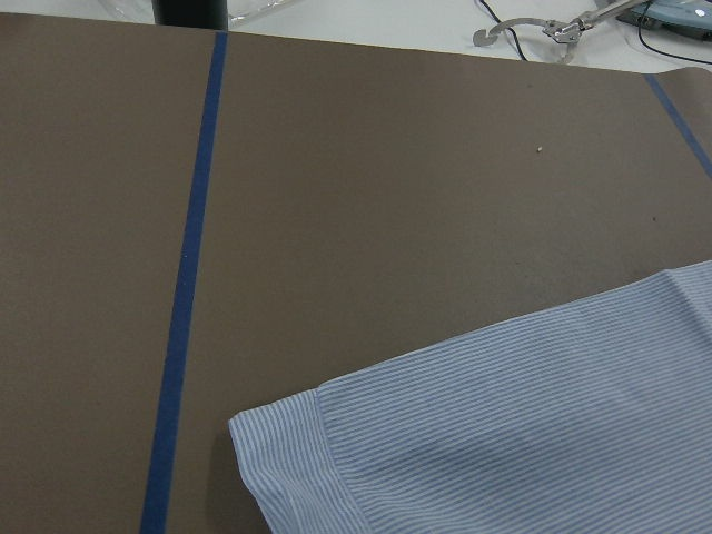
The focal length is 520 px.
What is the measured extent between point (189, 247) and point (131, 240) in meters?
0.032

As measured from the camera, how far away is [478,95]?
43.1cm

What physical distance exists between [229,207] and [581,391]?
0.748 ft

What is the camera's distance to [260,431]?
238mm

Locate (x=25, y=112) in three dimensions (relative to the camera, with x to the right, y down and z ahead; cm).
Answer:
(-21.6, -10.3, 33.6)

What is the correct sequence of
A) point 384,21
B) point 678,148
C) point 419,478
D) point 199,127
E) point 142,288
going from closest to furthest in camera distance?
point 419,478, point 142,288, point 199,127, point 678,148, point 384,21

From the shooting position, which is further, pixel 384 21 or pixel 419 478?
pixel 384 21

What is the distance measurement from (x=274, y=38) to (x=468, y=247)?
0.250m

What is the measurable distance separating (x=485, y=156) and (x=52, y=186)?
0.948 ft

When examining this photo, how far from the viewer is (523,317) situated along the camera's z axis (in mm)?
303

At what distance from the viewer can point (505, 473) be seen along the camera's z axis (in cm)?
24.7

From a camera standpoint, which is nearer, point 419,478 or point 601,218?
point 419,478

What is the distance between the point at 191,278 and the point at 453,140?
22.0cm

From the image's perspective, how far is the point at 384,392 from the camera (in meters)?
0.262

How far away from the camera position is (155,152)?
0.334 meters

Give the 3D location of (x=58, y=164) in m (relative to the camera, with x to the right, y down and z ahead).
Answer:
(-0.182, -0.065, 0.315)

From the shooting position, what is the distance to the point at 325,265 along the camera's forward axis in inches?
11.94

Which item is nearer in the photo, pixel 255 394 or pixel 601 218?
pixel 255 394

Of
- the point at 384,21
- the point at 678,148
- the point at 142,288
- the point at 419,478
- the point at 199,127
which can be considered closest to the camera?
the point at 419,478

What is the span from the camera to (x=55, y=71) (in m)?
0.364

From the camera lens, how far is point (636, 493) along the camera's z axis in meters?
0.252

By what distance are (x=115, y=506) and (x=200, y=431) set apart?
0.145 feet

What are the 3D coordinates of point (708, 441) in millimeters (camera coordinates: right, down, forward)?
(188, 91, 275)
